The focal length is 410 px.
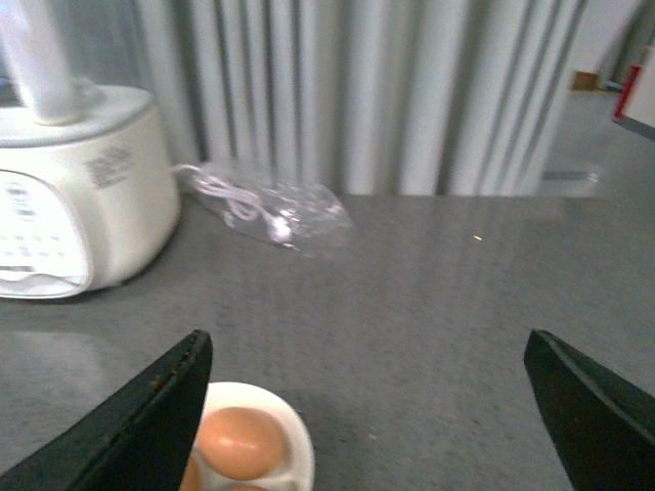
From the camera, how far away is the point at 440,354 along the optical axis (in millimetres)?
376

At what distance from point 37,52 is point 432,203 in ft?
1.714

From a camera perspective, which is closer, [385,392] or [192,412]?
[192,412]

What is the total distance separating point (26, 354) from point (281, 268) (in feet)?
0.843

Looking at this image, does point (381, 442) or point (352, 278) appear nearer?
point (381, 442)

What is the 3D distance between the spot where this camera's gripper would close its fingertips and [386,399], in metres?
0.255

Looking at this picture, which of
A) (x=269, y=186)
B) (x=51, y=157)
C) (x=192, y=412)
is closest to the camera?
(x=192, y=412)

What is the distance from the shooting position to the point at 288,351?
372 millimetres

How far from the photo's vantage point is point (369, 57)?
54.0 centimetres

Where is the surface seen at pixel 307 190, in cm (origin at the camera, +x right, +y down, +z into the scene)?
(-2.8, -7.9, 54.1)

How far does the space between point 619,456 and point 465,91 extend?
1.978 ft

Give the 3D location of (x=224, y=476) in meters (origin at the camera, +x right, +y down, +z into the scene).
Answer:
(-0.064, 0.140, 0.250)

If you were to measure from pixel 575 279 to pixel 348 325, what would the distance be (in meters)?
0.291

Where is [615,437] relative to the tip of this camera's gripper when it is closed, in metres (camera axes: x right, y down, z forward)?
(0.043, 0.011, -0.029)

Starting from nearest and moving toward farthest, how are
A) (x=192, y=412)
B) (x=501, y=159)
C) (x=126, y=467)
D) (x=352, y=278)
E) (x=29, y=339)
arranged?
(x=126, y=467) → (x=192, y=412) → (x=29, y=339) → (x=352, y=278) → (x=501, y=159)

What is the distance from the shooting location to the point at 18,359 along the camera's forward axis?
1.148 feet

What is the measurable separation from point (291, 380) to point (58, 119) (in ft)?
0.952

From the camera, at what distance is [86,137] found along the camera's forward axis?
33.8 centimetres

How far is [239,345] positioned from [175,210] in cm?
21.3

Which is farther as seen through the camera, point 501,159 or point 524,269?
point 501,159

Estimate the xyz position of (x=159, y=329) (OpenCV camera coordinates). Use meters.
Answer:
(-0.162, 0.076, 0.388)

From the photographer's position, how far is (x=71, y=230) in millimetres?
347

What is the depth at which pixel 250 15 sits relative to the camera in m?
0.493

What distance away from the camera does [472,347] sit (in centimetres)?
38.5

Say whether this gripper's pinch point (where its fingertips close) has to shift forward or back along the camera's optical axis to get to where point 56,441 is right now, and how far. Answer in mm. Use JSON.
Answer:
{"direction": "back", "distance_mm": 35}

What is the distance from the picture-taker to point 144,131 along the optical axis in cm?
40.5

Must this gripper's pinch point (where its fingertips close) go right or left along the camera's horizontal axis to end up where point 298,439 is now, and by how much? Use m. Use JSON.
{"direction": "left", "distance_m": 0.027}
